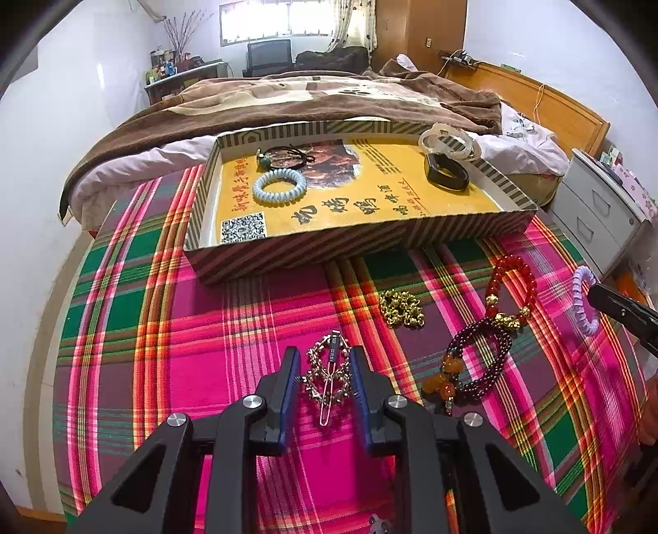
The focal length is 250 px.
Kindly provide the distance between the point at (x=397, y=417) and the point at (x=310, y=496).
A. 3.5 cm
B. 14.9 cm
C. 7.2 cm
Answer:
C
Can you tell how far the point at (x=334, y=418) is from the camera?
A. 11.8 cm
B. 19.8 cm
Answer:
A
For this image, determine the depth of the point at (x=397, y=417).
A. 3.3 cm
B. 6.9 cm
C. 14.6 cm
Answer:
B
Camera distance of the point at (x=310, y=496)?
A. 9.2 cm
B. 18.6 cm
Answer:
A
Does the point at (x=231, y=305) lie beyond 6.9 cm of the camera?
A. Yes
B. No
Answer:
A
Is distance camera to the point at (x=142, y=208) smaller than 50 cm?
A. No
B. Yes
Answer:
B
